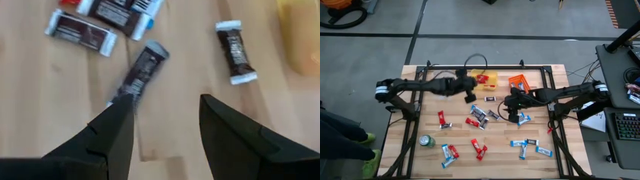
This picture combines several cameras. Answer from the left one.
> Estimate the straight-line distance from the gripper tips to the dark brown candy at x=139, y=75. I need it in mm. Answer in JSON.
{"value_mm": 149}
